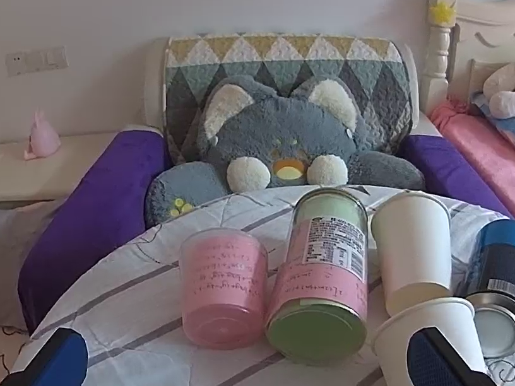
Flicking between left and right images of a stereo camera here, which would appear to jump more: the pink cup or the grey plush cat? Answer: The pink cup
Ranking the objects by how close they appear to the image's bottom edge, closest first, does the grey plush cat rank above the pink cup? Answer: No
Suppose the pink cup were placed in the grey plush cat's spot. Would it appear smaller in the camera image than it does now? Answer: Yes
